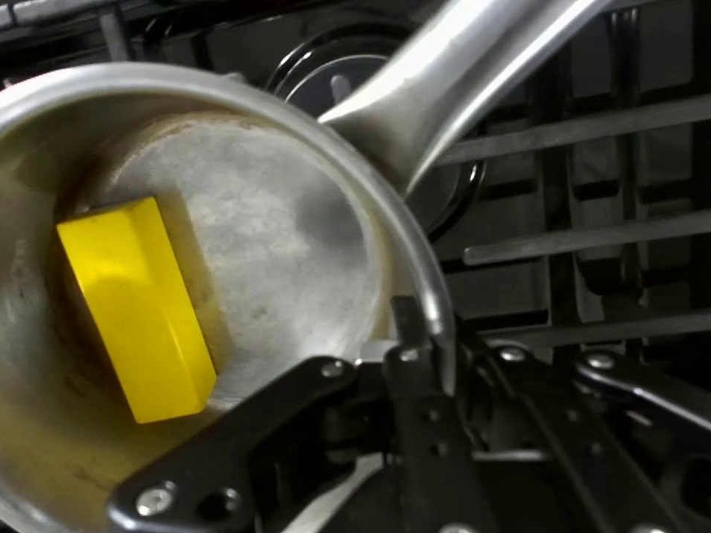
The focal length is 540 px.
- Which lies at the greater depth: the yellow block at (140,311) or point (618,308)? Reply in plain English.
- Farther: point (618,308)
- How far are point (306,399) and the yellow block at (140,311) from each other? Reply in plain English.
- About 11.1cm, straight-line.
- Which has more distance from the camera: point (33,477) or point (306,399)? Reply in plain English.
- Point (33,477) is further.
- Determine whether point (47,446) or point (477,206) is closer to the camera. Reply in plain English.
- It's point (47,446).
